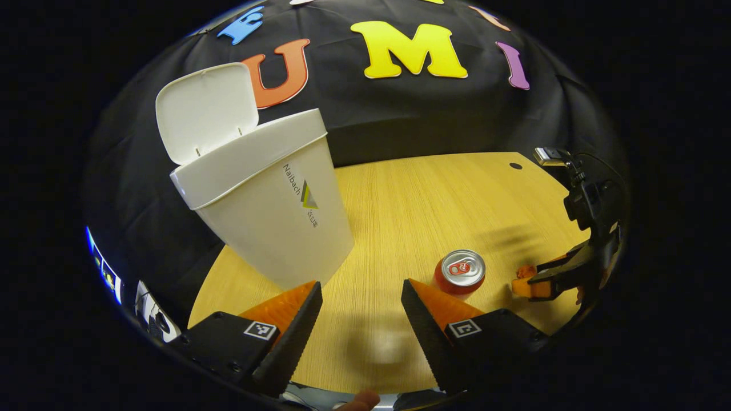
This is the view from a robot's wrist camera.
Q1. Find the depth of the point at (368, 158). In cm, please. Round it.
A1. 59 cm

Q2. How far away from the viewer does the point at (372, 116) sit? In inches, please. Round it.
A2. 19 in

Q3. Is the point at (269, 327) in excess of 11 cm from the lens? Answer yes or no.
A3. No

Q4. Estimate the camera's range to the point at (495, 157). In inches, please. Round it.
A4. 21 in

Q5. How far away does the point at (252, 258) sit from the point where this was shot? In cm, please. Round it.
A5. 16 cm

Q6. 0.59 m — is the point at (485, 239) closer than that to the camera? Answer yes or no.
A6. Yes

